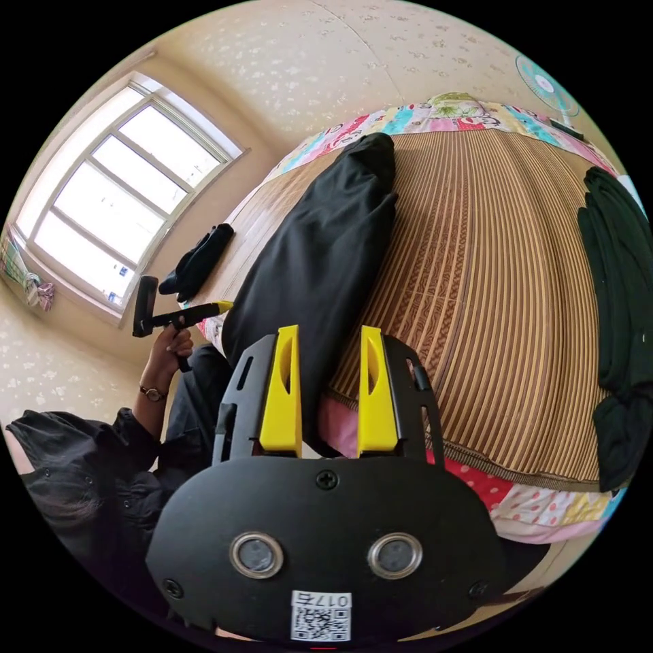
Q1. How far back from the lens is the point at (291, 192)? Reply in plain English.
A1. Relative to the camera, the point at (291, 192) sits at a depth of 22.9 in.

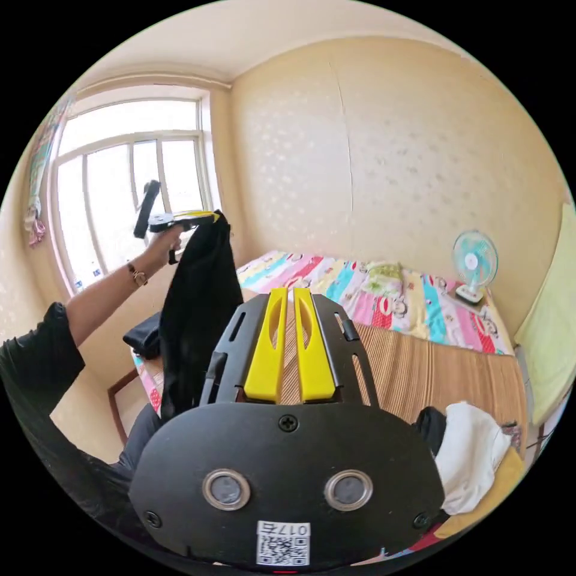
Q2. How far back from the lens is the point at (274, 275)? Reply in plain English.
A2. Relative to the camera, the point at (274, 275) sits at a depth of 53.4 in.

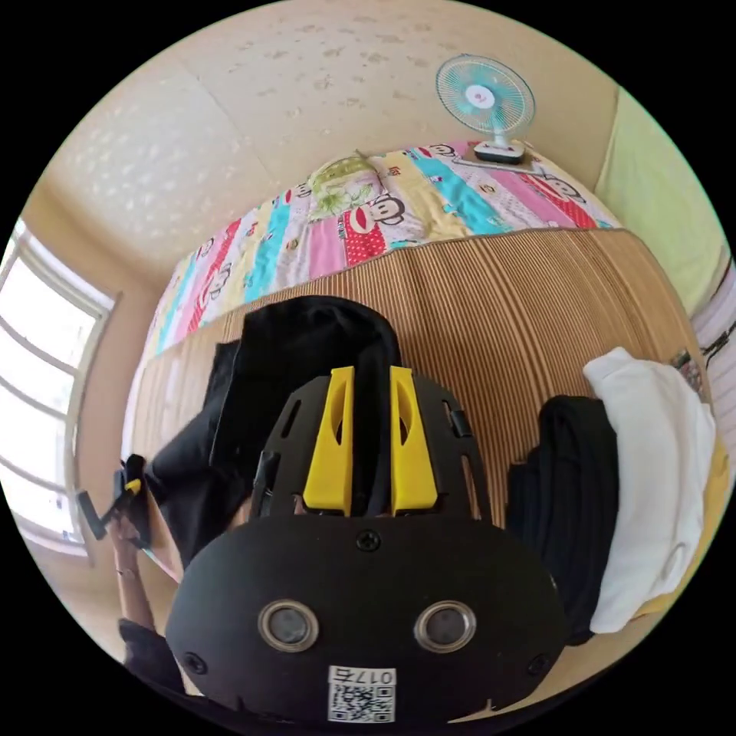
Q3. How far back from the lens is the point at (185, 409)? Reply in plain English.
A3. Relative to the camera, the point at (185, 409) sits at a depth of 18.7 in.

